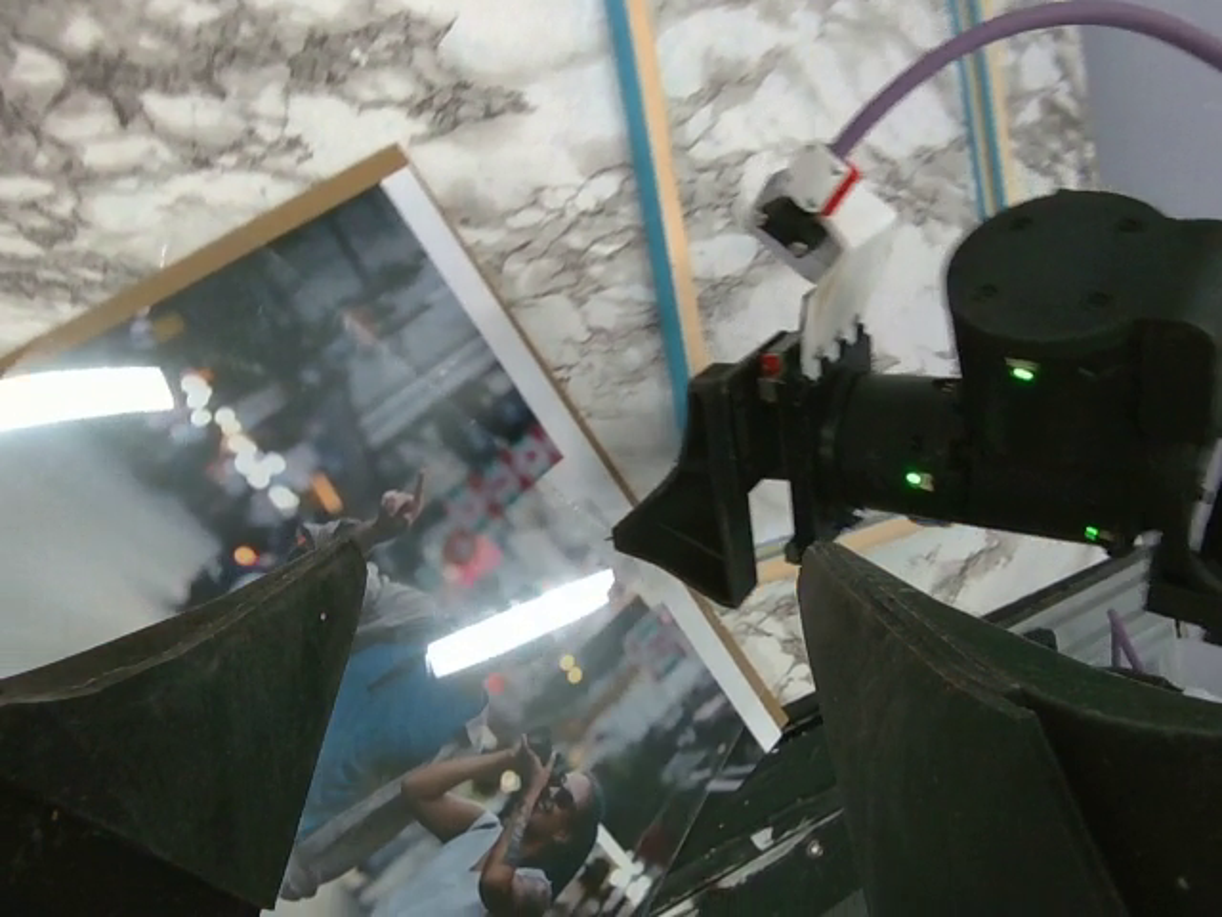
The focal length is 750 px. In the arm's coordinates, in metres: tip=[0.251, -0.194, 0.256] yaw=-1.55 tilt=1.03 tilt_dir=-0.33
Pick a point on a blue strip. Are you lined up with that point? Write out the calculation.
Blue strip: at (680, 354)
Where the gripper would land if lowered vertically: (355, 532)
Error right in the image ~ 0.181 m
Error up in the image ~ 0.102 m
Image right, in the arm's axes = (cos(yaw), sin(yaw)) = (cos(-1.55), sin(-1.55)) = (0.021, -1.000)
Image up, in the arm's axes = (-sin(yaw), cos(yaw)) = (1.000, 0.021)
Move = error right * image right + error up * image up = 0.181 * (0.021, -1.000) + 0.102 * (1.000, 0.021) = (0.106, -0.179) m
New position = tip + move = (0.251, -0.194) + (0.106, -0.179) = (0.357, -0.373) m
Distance to move = sqrt(0.106**2 + (-0.179)**2) = 0.208 m
Lined up (within 0.02 m)? 0.208 >= 0.02, so no
